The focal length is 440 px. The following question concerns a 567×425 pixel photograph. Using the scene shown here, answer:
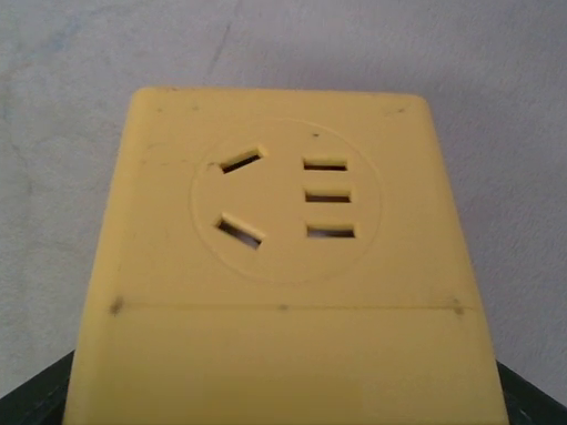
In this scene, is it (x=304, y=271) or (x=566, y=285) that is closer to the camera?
(x=304, y=271)

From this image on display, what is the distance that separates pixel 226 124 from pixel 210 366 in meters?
0.044

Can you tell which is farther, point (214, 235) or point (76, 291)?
point (76, 291)

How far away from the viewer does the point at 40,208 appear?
5.04 inches

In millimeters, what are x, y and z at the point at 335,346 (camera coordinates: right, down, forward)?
(8, 21, 68)

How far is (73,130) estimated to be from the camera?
134 millimetres

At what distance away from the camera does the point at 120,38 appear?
0.142 m

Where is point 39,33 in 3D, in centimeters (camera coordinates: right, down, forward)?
(-8.1, -5.9, 13.9)

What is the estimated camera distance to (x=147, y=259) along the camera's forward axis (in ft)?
0.233

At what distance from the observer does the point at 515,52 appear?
0.509 feet

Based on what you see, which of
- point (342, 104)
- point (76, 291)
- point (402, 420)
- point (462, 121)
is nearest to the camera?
point (402, 420)

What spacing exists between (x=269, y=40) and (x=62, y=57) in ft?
0.224

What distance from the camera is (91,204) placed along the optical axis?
5.10 inches

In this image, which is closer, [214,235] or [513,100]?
[214,235]

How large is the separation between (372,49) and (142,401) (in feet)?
0.431

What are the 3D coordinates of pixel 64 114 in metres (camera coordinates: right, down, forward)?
(-0.069, -0.031, 0.135)

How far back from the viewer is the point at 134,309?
6.8 cm

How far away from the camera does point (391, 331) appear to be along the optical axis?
70 millimetres

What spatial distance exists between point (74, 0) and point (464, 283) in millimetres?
148

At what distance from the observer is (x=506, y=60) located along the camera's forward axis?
154 millimetres

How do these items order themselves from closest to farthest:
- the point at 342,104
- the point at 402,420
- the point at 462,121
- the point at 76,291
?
the point at 402,420, the point at 342,104, the point at 76,291, the point at 462,121

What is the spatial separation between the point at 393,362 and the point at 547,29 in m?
0.151

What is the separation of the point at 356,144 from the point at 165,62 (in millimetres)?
85
